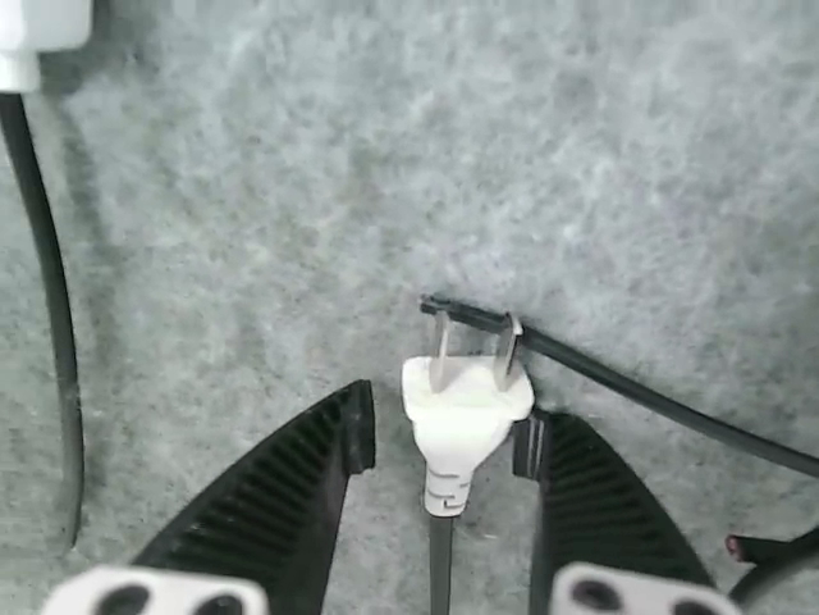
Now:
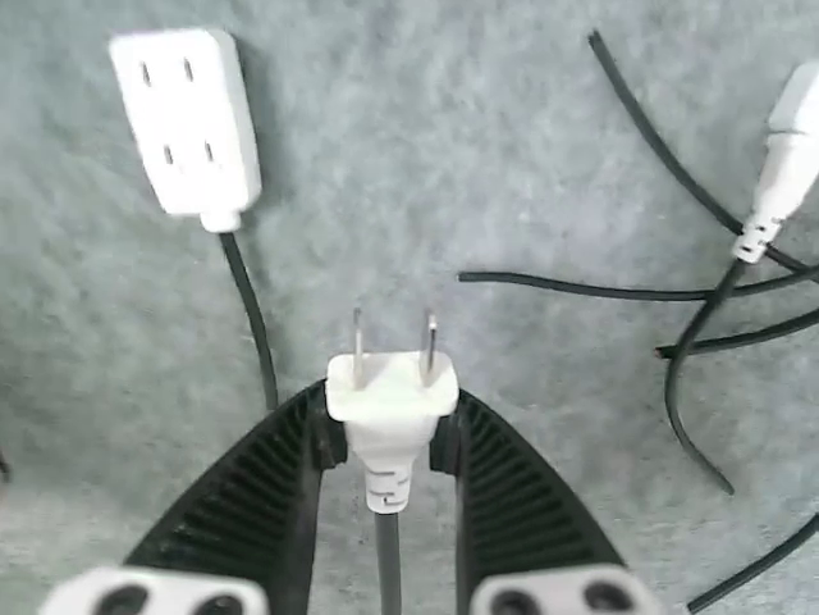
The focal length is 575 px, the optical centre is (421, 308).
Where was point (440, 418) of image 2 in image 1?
moved
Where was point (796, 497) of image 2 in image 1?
out of view
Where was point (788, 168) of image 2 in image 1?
out of view
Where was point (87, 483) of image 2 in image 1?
out of view
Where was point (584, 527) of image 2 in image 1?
on the gripper
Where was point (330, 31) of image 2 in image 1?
out of view
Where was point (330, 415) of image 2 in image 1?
moved
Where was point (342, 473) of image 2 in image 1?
hidden
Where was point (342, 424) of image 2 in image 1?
moved
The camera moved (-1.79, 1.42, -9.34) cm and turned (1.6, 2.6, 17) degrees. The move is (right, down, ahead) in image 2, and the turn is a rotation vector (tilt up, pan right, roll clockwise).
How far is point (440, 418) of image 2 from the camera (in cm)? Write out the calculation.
Same point in image 1: it moved, so can't triangulate
Depth by eye ≈ 12.1 cm
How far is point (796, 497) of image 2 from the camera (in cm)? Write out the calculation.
Same point in image 1: out of view, so can't triangulate
Depth by eye ≈ 25.4 cm
